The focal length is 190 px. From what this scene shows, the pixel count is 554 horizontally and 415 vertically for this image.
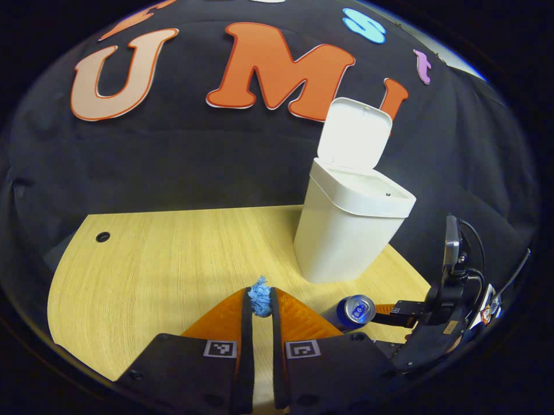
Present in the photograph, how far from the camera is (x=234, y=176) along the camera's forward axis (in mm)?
516

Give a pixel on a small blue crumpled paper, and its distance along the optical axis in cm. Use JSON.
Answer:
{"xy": [259, 294], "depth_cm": 12.0}

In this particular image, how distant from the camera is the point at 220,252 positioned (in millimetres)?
459

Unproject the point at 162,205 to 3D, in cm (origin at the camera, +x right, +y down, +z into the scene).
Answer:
(-35.3, -0.9, 49.3)

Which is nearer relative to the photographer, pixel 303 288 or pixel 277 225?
pixel 303 288

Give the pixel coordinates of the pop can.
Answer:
[356, 310]

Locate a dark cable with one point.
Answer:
(482, 255)

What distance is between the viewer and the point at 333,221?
32.0 centimetres

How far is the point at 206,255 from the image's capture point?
44.0 cm

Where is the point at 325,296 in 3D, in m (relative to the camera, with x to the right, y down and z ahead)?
(0.120, 0.240, 0.386)

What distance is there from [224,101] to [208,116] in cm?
5.7

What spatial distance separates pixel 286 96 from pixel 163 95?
11.84 inches

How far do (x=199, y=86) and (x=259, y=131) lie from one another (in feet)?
0.672

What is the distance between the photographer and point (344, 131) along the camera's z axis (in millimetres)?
392

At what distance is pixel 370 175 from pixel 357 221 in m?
0.225

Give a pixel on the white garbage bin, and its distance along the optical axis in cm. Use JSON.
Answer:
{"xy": [350, 230], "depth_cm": 31.8}

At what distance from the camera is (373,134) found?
16.21 inches

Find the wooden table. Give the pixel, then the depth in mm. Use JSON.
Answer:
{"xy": [169, 266], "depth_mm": 379}

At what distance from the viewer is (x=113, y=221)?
1.399ft

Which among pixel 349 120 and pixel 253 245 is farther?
pixel 253 245

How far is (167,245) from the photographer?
429 mm
